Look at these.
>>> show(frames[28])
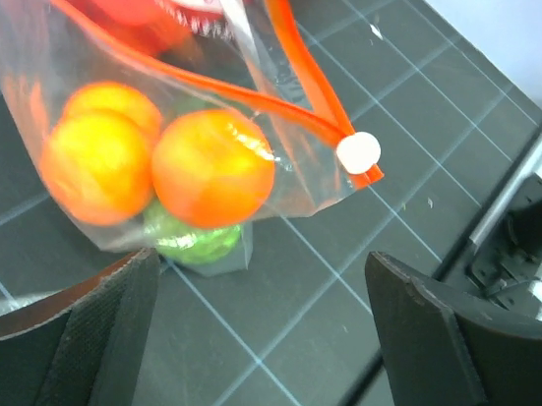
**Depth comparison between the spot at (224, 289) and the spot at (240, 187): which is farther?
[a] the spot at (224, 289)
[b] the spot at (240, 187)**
a

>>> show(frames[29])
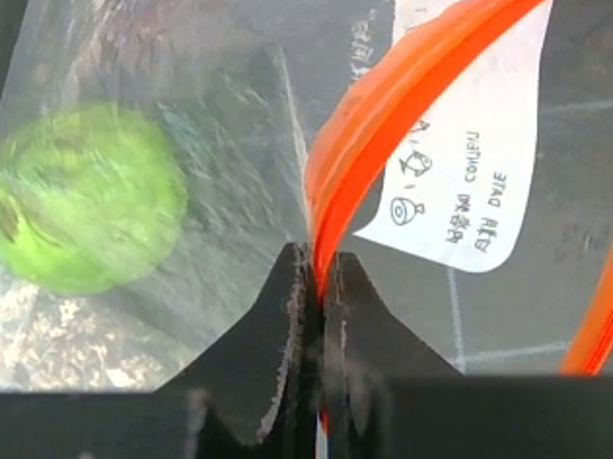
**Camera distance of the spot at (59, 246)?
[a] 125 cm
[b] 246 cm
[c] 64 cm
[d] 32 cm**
d

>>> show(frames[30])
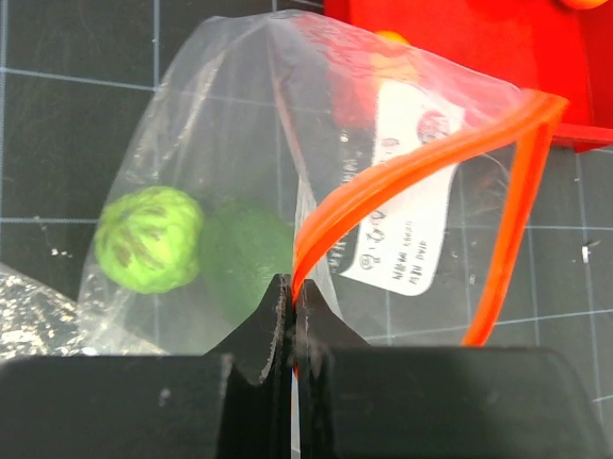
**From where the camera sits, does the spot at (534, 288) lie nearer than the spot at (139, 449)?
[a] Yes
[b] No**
b

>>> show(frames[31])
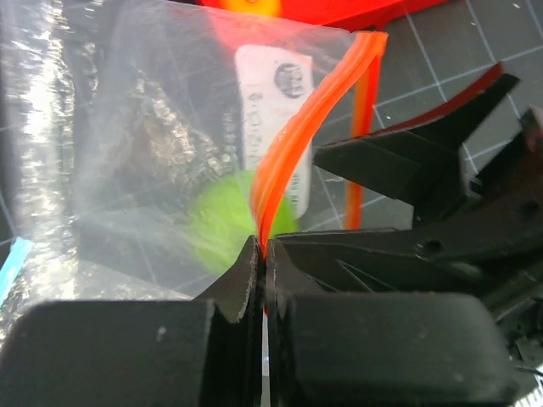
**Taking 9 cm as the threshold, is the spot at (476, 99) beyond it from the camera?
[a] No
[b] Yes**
b

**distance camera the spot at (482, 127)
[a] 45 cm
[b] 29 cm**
a

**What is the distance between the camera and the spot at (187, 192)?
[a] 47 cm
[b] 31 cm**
b

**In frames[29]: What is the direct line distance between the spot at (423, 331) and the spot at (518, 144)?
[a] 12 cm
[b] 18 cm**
a

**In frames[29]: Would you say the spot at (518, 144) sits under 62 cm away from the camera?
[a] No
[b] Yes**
b

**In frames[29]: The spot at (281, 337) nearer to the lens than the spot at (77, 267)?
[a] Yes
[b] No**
a

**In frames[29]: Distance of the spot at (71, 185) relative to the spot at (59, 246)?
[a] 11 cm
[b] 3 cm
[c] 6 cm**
b

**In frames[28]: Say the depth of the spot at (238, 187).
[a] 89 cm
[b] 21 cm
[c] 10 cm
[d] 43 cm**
b

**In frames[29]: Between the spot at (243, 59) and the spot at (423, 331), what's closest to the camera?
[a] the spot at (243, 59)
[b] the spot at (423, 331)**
a

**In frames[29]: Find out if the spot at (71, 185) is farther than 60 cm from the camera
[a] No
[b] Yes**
a

